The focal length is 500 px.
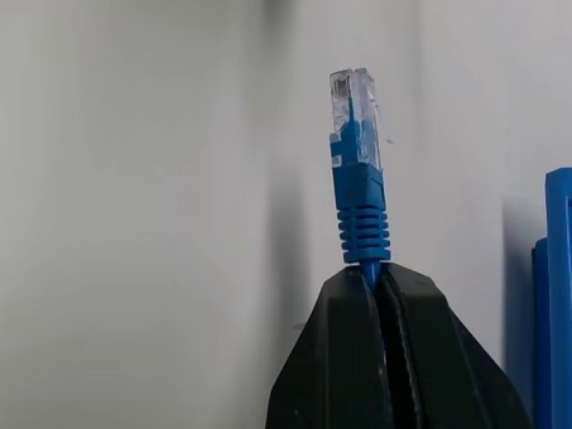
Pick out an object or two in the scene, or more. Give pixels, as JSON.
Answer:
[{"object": "thin sky-blue cable", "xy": [360, 203]}]

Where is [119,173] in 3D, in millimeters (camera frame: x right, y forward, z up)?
(-40, 125, 10)

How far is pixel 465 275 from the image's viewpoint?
176 millimetres

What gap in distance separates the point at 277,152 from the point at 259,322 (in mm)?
52

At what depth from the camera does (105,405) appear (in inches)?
4.14

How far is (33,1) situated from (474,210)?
0.158 meters

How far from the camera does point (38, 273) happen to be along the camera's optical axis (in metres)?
0.108

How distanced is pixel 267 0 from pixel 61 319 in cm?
12.0

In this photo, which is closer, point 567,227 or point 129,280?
point 129,280

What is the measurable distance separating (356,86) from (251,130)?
53mm

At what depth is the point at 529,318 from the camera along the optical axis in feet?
0.618

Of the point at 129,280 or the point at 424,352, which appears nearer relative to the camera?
the point at 424,352

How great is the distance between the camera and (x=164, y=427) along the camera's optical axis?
0.359ft

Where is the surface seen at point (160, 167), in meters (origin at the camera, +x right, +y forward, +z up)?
(-0.032, 0.131, 0.012)

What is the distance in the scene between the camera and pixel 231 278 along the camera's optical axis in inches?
5.14

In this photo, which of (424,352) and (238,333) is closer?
(424,352)

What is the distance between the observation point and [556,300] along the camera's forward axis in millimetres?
150

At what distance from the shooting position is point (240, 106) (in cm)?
15.1
